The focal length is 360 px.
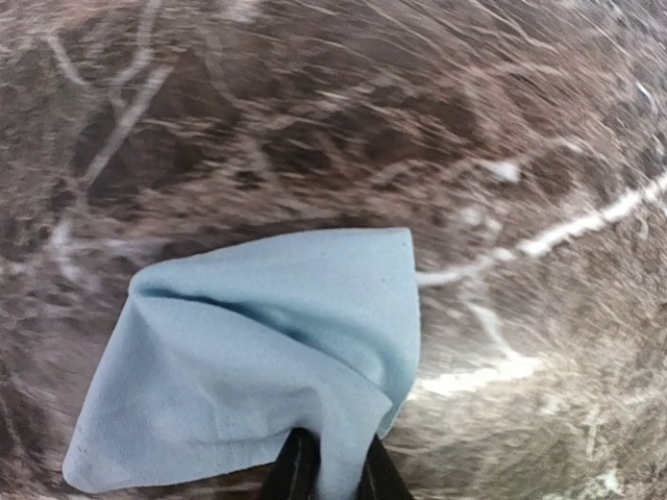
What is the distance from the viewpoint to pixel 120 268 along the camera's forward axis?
0.091 m

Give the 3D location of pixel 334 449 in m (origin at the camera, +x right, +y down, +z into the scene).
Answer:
(0.002, 0.049, 0.080)

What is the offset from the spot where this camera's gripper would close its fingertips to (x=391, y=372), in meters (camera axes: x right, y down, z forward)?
(0.016, -0.020, 0.003)

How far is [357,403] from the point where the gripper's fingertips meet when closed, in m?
0.015

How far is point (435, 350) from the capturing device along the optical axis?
9.7 cm

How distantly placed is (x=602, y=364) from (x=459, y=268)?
2.97 inches

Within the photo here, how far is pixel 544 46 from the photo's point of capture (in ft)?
0.319

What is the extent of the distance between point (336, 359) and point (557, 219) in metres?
0.082

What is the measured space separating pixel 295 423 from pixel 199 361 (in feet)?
0.101

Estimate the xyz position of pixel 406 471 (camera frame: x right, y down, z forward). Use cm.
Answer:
(2.6, 7.0, 9.7)

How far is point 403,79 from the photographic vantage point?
9.5 centimetres

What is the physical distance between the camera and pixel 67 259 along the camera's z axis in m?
0.090

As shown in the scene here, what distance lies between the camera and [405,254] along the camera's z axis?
9.4cm

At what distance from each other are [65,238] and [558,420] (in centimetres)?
17.6

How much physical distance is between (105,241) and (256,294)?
0.049 metres

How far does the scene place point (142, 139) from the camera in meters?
0.091

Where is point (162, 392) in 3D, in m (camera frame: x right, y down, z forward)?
(-0.047, 0.041, 0.092)

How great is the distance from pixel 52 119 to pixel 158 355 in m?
0.085

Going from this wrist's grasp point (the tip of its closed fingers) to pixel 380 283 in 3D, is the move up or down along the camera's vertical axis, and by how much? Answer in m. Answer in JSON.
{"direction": "up", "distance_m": 0.046}

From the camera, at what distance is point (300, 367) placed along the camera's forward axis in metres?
0.090

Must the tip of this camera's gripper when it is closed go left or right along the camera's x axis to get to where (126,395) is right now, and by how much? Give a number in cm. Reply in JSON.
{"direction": "left", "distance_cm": 6.2}

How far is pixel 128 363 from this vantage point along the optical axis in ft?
0.296
